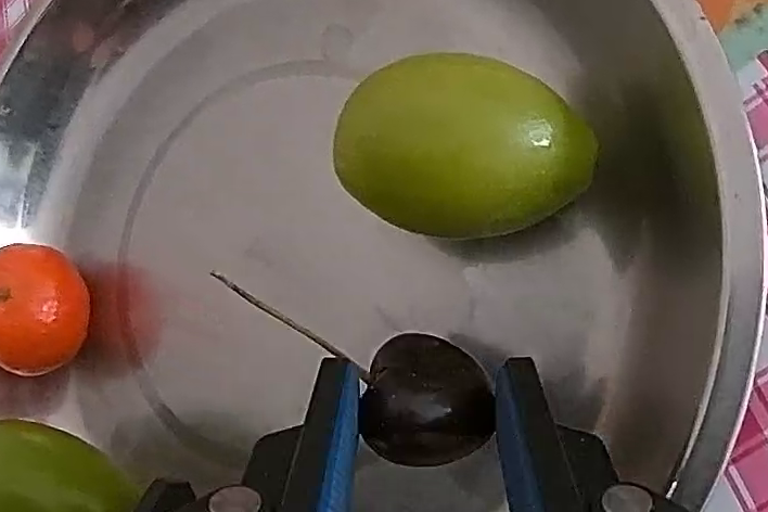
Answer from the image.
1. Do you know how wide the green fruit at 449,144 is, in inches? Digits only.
1.5
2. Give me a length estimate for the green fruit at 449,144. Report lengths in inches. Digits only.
2.1
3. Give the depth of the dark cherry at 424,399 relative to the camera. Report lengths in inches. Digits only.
4.8
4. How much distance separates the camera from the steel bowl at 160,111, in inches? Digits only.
7.8
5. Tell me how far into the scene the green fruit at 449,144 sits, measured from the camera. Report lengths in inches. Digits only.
5.0
